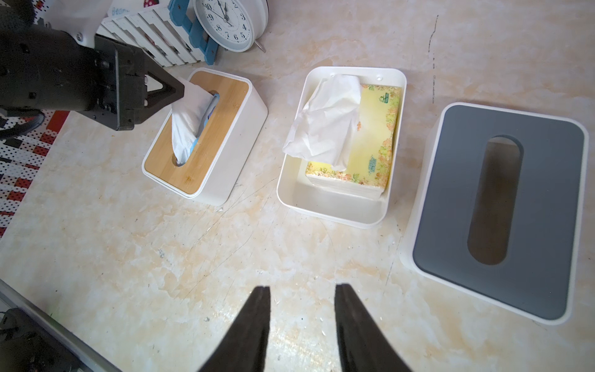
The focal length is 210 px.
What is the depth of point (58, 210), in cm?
42.1
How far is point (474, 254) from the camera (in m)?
0.194
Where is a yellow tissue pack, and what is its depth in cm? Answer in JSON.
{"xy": [376, 141], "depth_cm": 24.0}
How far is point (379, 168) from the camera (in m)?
0.232
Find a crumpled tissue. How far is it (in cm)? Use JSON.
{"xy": [324, 122], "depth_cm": 25.5}
